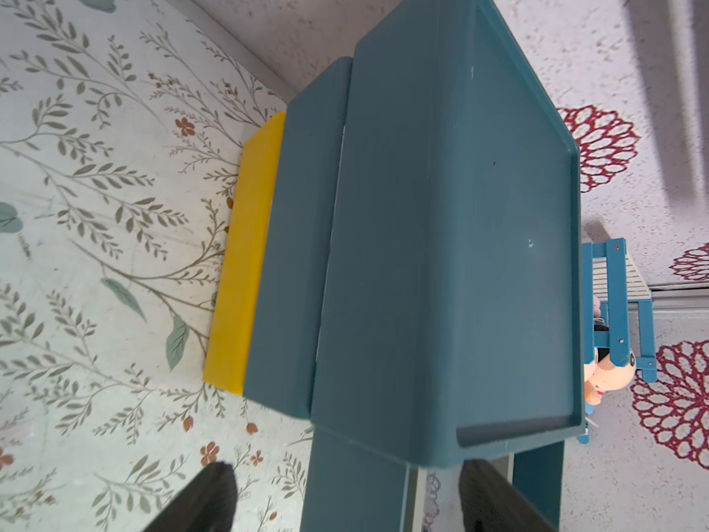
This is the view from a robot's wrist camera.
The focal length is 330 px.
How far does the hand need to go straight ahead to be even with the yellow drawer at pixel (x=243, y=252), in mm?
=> 173
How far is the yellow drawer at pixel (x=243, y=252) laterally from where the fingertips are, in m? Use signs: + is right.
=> -0.084
